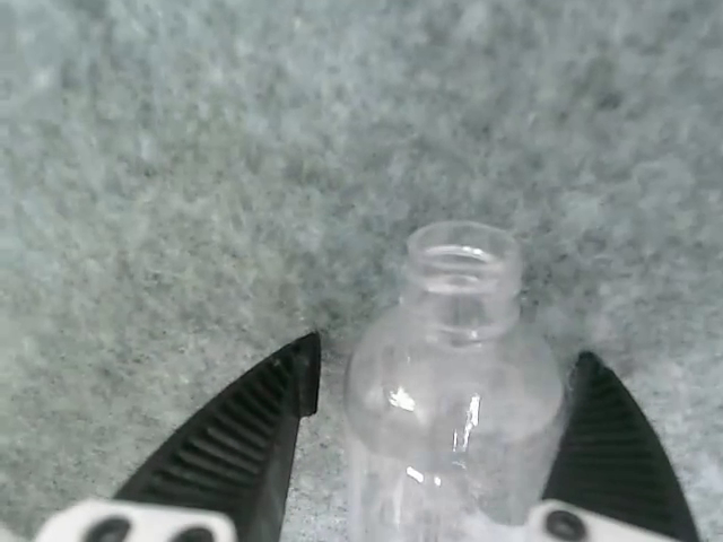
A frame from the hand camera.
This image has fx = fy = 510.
For point (390, 254) and point (114, 408), which is farther from the camera?
Point (114, 408)
What distance separates point (497, 276) from the camera in mm? Spell it out.
One hundred millimetres
What's the camera's distance to point (539, 522) in mm? Spell it out.
Seventy-four millimetres
Please report the distance between the lens and point (667, 64). (in mm) Spell it out.
Eighty-five millimetres
At what distance from the camera does point (107, 55) appear in mm? Spell it out.
Ninety-four millimetres
